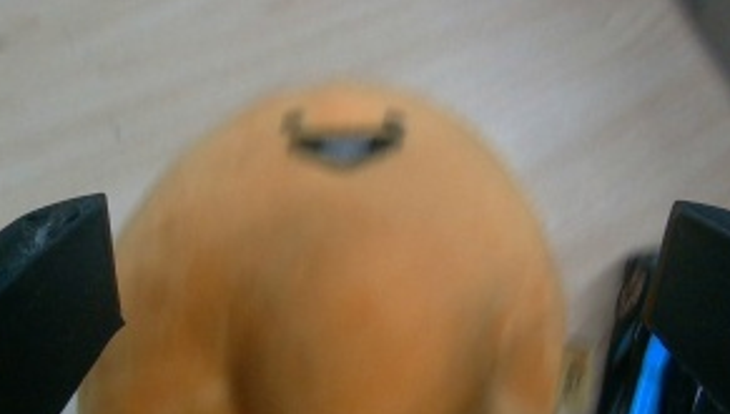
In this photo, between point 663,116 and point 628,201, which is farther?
point 663,116

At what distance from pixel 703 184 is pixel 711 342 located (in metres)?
0.192

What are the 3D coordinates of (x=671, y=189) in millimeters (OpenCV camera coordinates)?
(130, -8, 240)

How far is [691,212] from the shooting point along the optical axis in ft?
0.263

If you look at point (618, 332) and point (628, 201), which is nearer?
point (618, 332)

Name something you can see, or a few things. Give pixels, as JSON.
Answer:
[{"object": "orange plush toy", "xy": [339, 312]}]

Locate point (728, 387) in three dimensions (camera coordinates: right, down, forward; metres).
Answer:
(0.049, 0.024, 0.076)

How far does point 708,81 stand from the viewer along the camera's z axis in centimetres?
26.9

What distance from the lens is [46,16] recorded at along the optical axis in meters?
0.272

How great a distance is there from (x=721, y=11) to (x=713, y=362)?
28.4 centimetres

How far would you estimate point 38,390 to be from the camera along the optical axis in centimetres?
6.7

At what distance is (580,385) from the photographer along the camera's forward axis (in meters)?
0.199

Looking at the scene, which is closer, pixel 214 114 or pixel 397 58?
pixel 214 114

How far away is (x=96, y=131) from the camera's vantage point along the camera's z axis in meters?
0.240

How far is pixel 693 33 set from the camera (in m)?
0.284

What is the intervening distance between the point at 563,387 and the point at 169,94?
207 mm

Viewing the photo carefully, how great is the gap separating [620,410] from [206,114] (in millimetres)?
200

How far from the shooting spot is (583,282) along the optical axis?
0.218 meters
